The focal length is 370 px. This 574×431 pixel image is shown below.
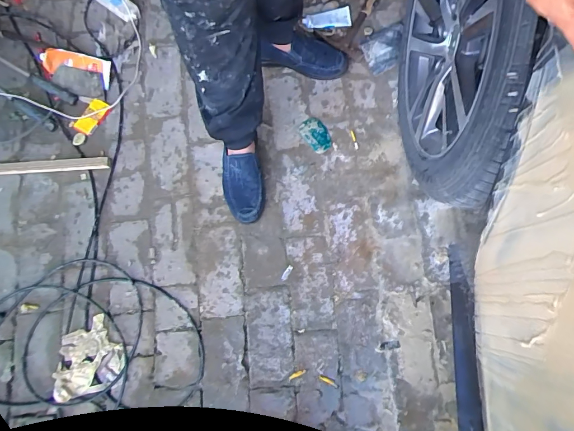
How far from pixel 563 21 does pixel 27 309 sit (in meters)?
1.055

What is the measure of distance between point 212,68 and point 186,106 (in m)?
0.375

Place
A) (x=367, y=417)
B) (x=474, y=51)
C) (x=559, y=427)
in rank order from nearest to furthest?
(x=559, y=427) → (x=474, y=51) → (x=367, y=417)

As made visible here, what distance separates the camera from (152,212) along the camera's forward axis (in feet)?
3.066

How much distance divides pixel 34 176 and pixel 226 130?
531 mm

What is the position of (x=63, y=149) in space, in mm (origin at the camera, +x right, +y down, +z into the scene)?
(-582, -172, 968)

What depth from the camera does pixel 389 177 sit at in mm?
966

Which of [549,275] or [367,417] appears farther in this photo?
[367,417]

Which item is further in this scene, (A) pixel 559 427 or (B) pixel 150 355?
(B) pixel 150 355

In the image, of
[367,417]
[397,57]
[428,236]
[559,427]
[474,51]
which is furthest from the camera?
[397,57]

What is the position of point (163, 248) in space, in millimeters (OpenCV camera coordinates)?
(-305, 81, 919)

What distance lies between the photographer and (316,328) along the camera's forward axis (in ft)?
2.903

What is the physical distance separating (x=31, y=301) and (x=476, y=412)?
3.142 feet

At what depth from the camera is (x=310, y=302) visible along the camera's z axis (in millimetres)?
896

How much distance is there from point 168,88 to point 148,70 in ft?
0.265

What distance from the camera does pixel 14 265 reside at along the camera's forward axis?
34.95 inches

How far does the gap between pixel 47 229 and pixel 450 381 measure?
1012mm

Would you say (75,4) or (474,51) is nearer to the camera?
(474,51)

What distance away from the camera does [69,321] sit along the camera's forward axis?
86.8 cm

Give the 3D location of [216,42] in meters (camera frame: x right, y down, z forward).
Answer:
(-0.119, -0.294, 0.631)

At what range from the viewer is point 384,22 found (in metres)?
1.057

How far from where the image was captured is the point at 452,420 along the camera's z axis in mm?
817

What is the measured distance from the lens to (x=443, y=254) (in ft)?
2.973
